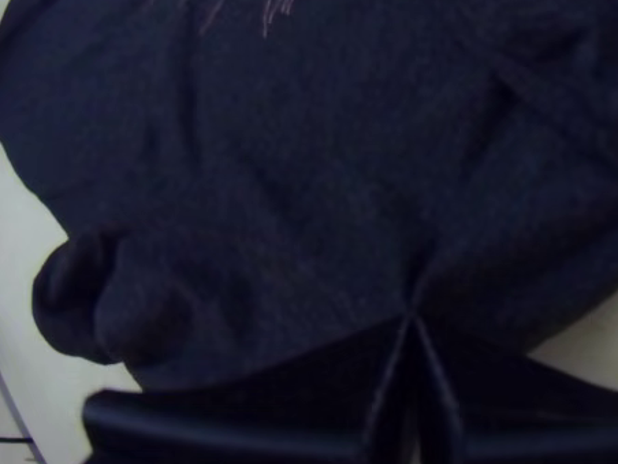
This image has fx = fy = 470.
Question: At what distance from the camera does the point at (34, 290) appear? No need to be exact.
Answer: It's about 203 mm away.

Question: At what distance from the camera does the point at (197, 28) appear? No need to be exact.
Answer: It's about 235 mm away.

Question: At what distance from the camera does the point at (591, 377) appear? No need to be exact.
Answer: It's about 126 mm away.

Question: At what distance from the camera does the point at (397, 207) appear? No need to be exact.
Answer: It's about 148 mm away.

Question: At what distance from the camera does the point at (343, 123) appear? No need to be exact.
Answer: It's about 176 mm away.

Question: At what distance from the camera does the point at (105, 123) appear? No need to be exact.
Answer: It's about 268 mm away.

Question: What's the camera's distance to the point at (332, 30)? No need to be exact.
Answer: The camera is 186 mm from the point at (332, 30).

